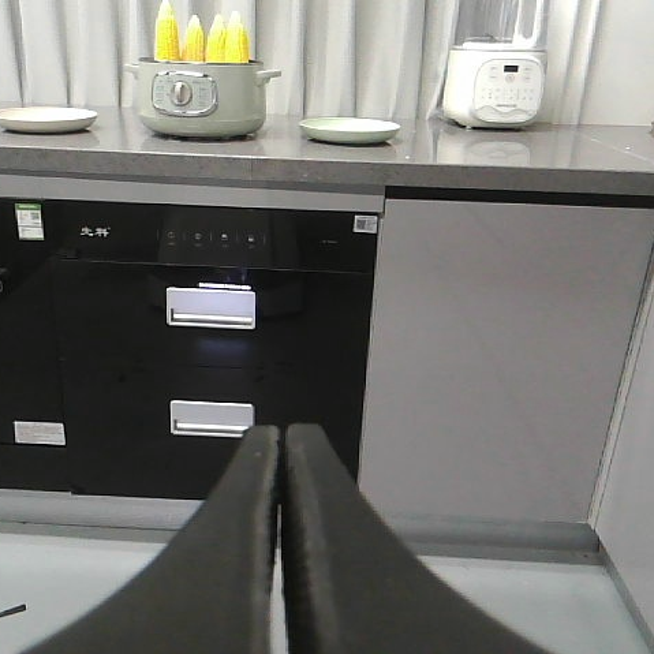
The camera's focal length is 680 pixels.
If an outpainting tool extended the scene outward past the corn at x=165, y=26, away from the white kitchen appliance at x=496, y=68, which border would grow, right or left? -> left
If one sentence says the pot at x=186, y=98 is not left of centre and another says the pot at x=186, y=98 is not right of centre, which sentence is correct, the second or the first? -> the second
